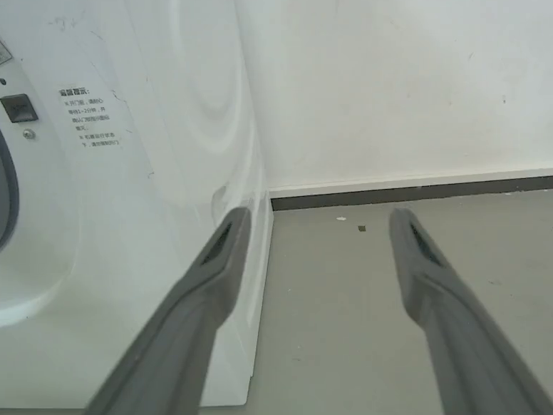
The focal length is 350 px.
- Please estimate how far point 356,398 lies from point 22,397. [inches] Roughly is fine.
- 20 inches.
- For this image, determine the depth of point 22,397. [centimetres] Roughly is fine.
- 56 centimetres.
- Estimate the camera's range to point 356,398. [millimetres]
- 532 millimetres.
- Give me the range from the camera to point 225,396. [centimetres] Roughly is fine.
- 52 centimetres.
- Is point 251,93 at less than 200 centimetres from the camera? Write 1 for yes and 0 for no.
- 1
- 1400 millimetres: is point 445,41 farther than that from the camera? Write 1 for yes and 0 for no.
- 0
